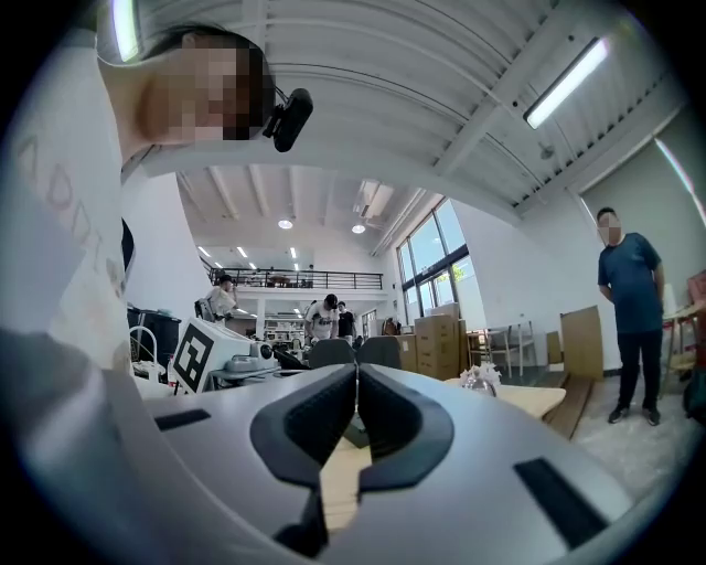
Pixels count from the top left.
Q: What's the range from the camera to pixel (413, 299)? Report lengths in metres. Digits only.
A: 6.03
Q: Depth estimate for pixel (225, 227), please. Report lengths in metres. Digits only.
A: 6.13
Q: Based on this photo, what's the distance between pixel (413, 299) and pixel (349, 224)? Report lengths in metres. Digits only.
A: 4.09
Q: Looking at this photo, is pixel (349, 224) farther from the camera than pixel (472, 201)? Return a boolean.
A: true
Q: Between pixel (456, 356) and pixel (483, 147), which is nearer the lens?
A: pixel (483, 147)
